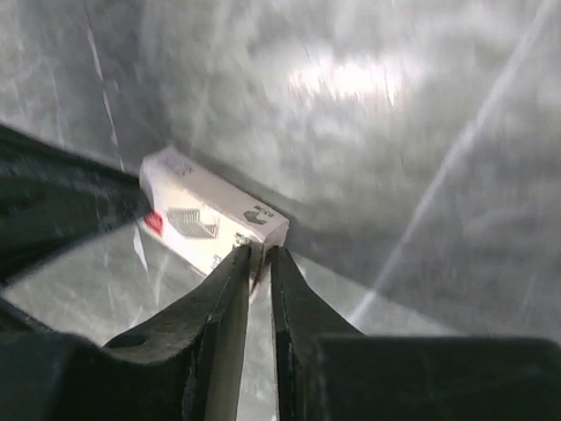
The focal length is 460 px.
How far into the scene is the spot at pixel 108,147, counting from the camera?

19.1 cm

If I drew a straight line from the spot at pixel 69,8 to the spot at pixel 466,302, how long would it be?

16.9 cm

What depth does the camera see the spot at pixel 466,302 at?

13.1 cm

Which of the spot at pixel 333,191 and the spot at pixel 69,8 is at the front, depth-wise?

The spot at pixel 333,191

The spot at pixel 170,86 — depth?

15.5 cm

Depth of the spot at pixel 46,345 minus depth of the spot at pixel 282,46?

-9.1 cm

